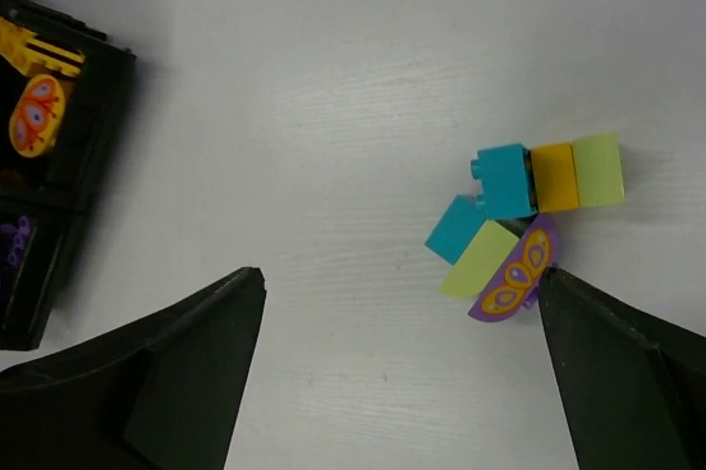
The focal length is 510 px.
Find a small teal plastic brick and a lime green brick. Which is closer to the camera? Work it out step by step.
Small teal plastic brick: pixel (461, 222), depth ≈ 25.5 cm
Lime green brick: pixel (597, 160), depth ≈ 21.9 cm
Compare the depths: 21.9 < 25.5
Closer: lime green brick
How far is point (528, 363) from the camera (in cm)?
27.6
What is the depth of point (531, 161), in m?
0.239
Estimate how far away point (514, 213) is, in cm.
21.4
